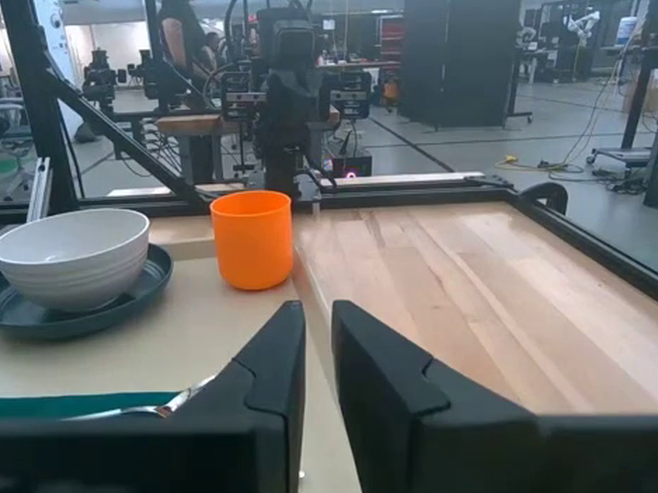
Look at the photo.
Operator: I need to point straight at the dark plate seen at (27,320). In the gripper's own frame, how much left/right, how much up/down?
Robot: Aligning the claw with the dark plate seen at (27,320) in the gripper's own frame takes 0.262 m left and 0.170 m down.
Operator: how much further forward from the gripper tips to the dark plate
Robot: The remaining forward travel before the fingers are even with the dark plate is 0.297 m.
